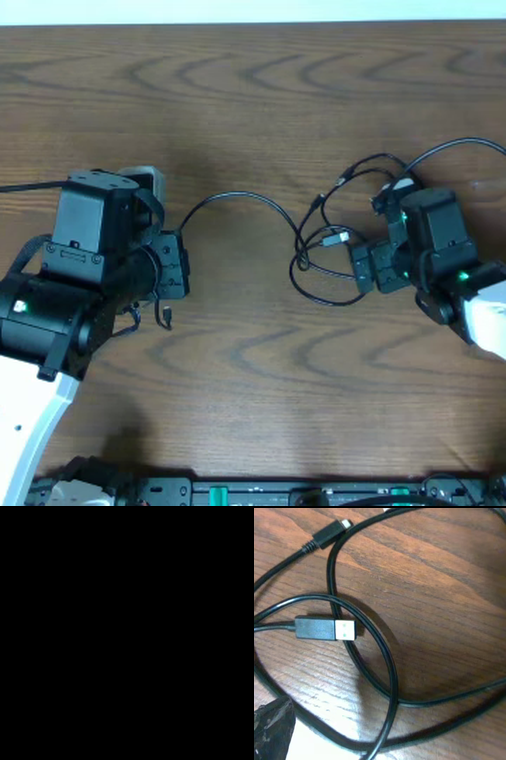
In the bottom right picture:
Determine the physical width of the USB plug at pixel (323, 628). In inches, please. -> 0.5
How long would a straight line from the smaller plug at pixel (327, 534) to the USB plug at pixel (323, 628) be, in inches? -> 2.6
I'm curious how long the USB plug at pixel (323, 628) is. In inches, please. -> 1.6
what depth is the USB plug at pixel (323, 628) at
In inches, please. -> 5.4
